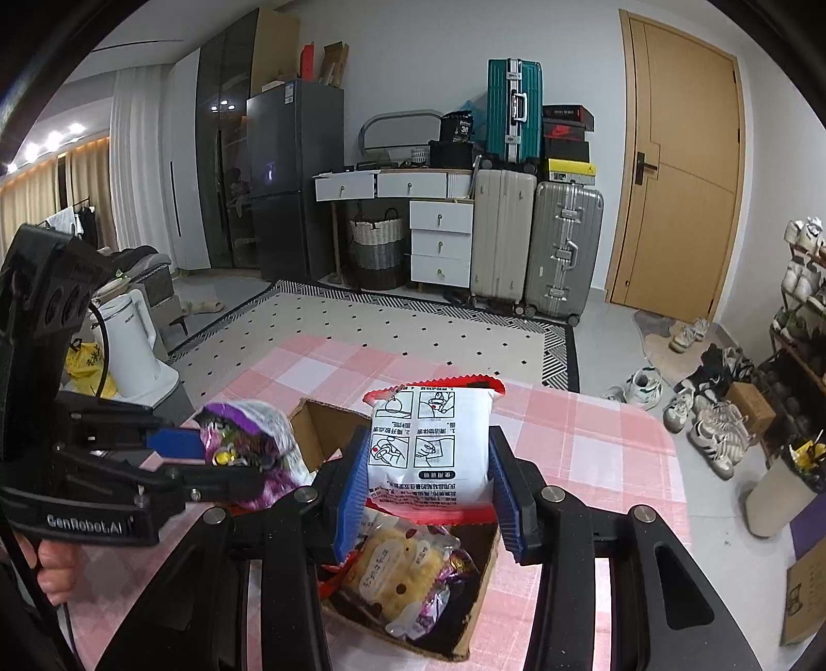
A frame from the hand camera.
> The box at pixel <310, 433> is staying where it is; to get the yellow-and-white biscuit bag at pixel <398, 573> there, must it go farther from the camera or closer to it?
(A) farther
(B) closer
(A)
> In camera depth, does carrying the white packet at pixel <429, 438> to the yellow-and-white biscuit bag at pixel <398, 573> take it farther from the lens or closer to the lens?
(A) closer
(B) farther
(B)
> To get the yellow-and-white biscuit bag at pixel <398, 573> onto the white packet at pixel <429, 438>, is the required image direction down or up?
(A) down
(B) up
(B)
